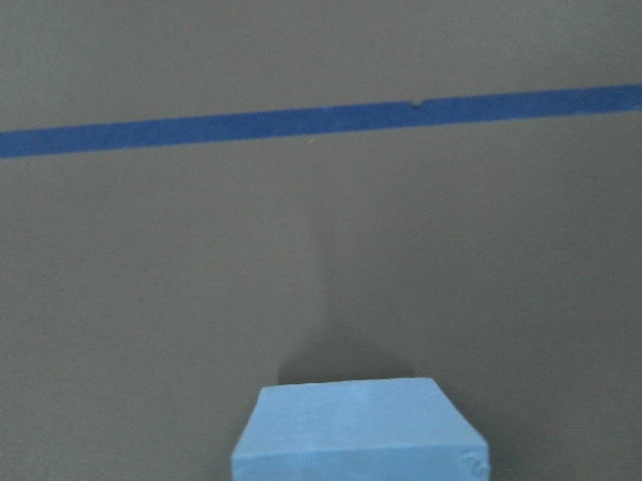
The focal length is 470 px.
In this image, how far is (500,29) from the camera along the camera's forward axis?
7.00 inches

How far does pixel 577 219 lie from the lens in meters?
0.177

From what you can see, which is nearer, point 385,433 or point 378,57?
point 385,433

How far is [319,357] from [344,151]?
0.257 feet

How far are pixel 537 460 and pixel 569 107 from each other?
0.440 feet

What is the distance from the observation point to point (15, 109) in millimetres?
177

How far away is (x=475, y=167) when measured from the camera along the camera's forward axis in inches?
6.97

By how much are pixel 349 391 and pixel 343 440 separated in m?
0.037

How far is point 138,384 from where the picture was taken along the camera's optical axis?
0.175 m

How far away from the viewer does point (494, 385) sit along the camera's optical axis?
0.575ft

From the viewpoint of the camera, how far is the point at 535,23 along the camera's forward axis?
0.178 metres

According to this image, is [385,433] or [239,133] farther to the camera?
[239,133]

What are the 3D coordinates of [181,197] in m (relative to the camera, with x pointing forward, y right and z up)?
(0.177, -0.053, 0.017)

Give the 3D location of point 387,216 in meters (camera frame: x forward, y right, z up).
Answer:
(0.177, 0.025, 0.010)

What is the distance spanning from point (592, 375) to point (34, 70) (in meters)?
0.242

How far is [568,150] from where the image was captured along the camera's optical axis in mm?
177

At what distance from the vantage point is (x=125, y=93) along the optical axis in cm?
17.8

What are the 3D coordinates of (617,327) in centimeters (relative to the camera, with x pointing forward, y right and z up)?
(17.5, 11.2, -3.2)

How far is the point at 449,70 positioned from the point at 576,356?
0.118 m

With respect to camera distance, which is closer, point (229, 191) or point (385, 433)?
point (385, 433)

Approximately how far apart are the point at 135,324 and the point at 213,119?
8.3 centimetres
